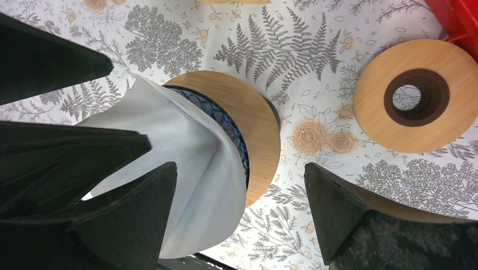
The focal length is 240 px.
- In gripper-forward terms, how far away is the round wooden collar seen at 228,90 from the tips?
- 2.5 in.
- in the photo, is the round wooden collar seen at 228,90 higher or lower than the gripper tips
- Higher.
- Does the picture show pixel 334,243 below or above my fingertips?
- Below.
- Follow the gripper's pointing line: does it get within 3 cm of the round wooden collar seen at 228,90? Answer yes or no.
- Yes.
